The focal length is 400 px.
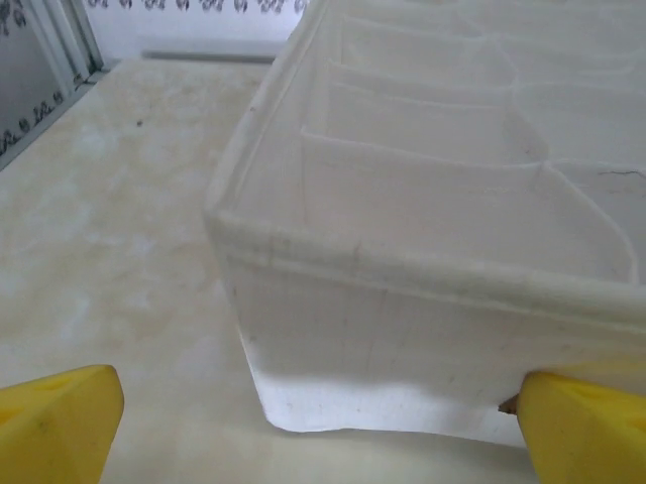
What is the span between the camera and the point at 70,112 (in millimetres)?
333

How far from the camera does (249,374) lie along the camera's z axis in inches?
6.84

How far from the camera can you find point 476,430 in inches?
4.91

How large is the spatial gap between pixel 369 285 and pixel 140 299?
0.163 meters

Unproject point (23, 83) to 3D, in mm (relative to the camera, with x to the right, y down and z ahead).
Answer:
(-285, -158, 382)

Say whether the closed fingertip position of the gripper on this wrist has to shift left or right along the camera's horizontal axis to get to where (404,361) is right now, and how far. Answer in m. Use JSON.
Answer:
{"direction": "right", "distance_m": 0.020}

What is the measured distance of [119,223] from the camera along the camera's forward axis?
0.240 meters

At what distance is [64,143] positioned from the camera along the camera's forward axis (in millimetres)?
300

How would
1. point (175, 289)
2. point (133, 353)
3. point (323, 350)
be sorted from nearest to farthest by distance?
point (323, 350)
point (133, 353)
point (175, 289)

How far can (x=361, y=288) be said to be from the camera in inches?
2.89

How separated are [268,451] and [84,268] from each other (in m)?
0.142

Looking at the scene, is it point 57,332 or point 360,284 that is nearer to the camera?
point 360,284

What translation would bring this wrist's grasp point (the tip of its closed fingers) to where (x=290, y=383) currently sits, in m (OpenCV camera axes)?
(-0.008, 0.006, 0.021)

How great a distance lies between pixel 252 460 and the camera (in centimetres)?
15.0

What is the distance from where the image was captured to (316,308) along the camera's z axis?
0.265 feet

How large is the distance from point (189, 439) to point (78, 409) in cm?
8.7

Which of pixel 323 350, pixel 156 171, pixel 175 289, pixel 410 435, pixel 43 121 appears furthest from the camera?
pixel 43 121

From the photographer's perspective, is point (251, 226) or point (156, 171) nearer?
point (251, 226)

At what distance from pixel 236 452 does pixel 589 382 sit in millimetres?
122

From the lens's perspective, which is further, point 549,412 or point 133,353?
point 133,353

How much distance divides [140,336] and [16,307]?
70 millimetres

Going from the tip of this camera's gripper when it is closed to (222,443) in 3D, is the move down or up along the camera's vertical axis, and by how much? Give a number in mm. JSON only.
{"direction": "down", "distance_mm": 43}

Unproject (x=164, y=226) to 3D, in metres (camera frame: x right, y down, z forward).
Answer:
(-0.092, -0.011, 0.238)

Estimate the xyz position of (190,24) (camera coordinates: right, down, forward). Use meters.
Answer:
(-0.131, -0.230, 0.410)

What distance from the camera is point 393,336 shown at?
0.085 m

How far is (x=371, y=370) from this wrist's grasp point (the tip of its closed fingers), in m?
0.015

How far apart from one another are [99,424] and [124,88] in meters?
0.358
